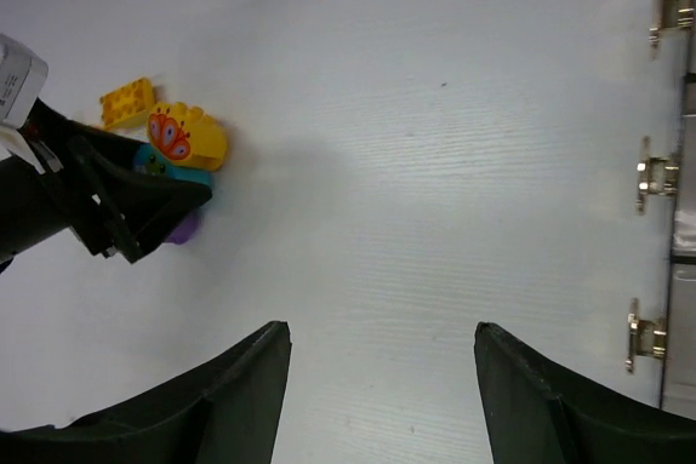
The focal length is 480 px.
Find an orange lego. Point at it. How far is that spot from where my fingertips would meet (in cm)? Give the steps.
Where the fingertips would meet: at (380, 331), depth ≈ 14.9 cm
Orange lego: at (186, 133), depth ≈ 36.9 cm
Ahead = object depth − fingertip depth = 36.9 − 14.9 = 22.0 cm
Right of the fingertips ≈ -15.1 cm
Down from the fingertips ≈ -12.2 cm
Distance = √(ahead² + right² + down²) = √(22.0² + (-15.1)² + (-12.2)²) = 29.3 cm
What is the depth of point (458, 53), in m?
0.312
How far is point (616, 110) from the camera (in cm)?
27.0
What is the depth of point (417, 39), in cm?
32.5
